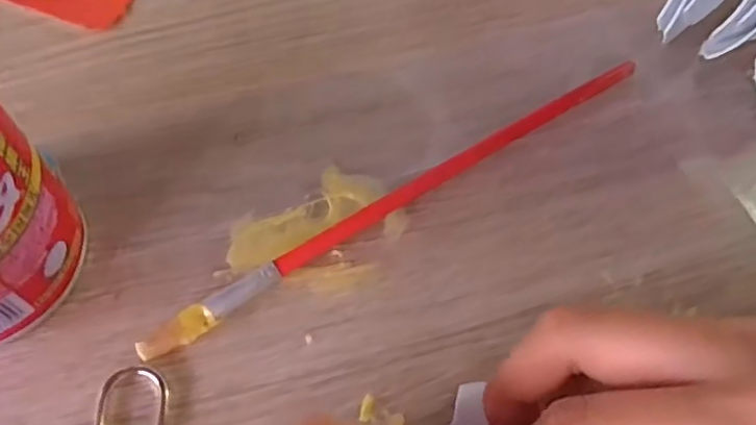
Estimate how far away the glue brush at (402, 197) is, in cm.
20.5
